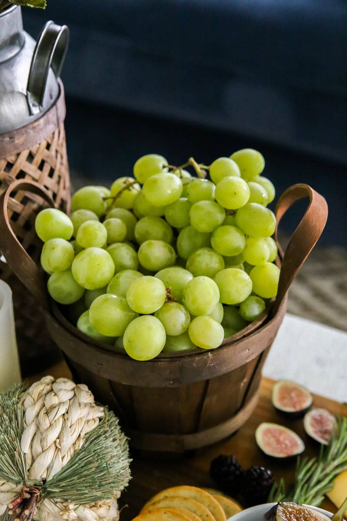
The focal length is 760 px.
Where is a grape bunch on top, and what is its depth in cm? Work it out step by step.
Pixel: (166, 255)
Edges: (48, 288), (274, 223)
Size in the image = sqrt((274 - 48)^2 + (288 - 223)^2) = 235 px
Actual size: about 13.9 cm
Depth = focal length * actual size / size in the image = 760 * 13.9 / 235 = 45.0 cm
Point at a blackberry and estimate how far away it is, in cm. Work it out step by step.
Pixel: (227, 473)
Edges: (219, 456), (235, 494)
Size in the image = sqrt((235 - 219)^2 + (494 - 456)^2) = 41 px
Actual size: about 2.5 cm
Depth = focal length * actual size / size in the image = 760 * 2.5 / 41 = 46.3 cm
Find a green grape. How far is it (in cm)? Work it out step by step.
Pixel: (111, 314)
Edges: (90, 307), (130, 321)
Size in the image = sqrt((130 - 90)^2 + (321 - 307)^2) = 42 px
Actual size: about 2.4 cm
Depth = focal length * actual size / size in the image = 760 * 2.4 / 42 = 43.4 cm
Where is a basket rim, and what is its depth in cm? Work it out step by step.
Pixel: (161, 355)
Edges: (58, 322), (265, 323)
Size in the image = sqrt((265 - 58)^2 + (323 - 322)^2) = 207 px
Actual size: about 11.7 cm
Depth = focal length * actual size / size in the image = 760 * 11.7 / 207 = 43.0 cm
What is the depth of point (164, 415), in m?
0.447
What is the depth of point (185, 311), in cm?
42.7
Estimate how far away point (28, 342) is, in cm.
52.2
